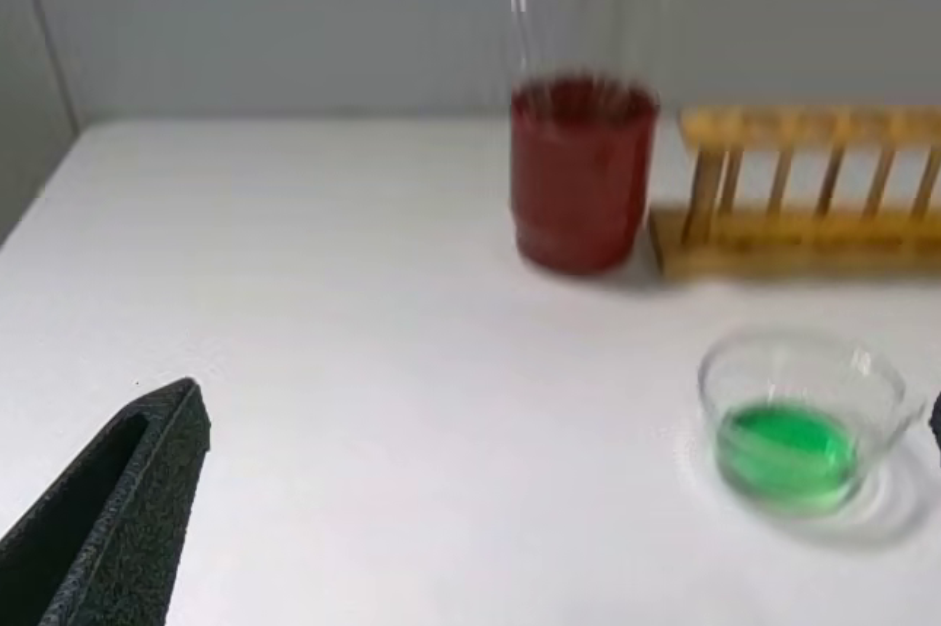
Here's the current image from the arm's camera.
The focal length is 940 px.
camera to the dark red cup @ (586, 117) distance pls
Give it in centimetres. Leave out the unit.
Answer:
52
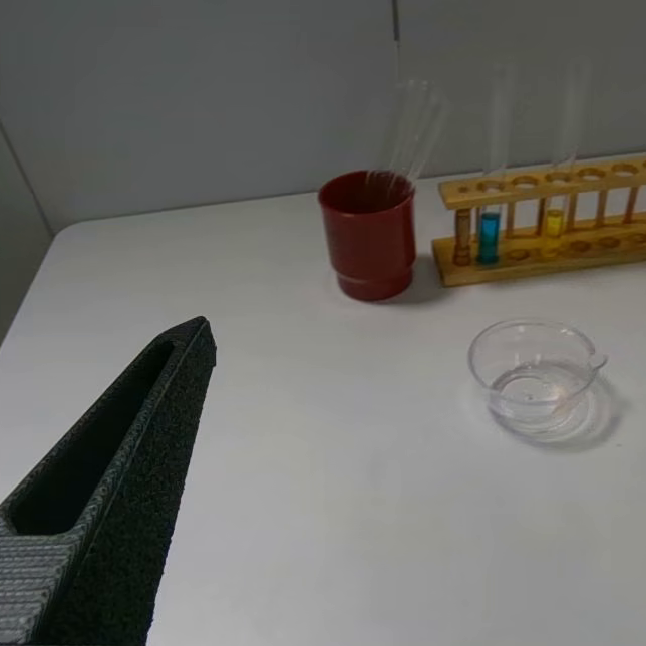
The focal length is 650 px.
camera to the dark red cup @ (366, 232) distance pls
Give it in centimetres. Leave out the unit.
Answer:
51
